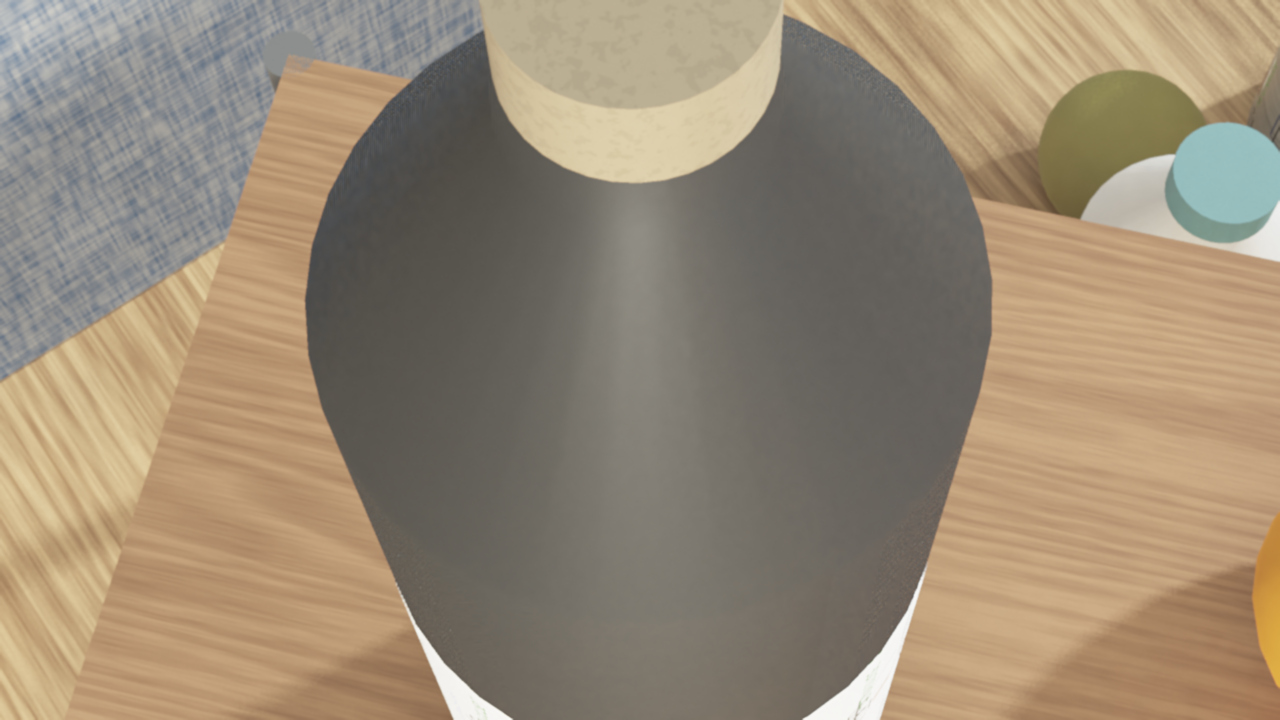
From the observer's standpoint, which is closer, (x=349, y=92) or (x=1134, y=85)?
(x=349, y=92)

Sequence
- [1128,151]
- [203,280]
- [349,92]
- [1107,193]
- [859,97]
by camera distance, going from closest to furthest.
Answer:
[859,97] < [349,92] < [1107,193] < [1128,151] < [203,280]

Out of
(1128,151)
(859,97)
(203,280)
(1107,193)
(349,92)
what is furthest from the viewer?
(203,280)

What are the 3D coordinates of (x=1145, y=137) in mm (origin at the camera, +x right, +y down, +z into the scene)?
(166, -73, 778)

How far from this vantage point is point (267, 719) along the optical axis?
521 millimetres

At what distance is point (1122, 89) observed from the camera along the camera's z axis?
0.787 meters

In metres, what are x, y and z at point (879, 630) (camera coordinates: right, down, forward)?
(0.035, 0.039, 0.346)

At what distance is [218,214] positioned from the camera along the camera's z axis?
1.100m

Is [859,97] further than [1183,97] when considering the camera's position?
No

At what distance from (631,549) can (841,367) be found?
0.033m

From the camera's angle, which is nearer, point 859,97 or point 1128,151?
point 859,97

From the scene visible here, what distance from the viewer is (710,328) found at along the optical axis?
25.8cm

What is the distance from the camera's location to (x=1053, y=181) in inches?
31.43

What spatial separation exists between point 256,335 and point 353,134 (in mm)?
56

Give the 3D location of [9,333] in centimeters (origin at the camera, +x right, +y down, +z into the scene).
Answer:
(-28.5, -1.2, 107.1)

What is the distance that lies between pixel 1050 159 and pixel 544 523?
1.793ft

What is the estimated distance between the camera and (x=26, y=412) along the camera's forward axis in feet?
2.670

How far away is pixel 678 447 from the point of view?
0.880ft

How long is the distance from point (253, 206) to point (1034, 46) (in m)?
0.381

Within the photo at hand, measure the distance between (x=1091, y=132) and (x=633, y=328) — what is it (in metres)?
0.553

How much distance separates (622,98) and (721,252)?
32 mm

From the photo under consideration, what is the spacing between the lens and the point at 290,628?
528 mm

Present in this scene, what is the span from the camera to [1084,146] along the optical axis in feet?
2.574
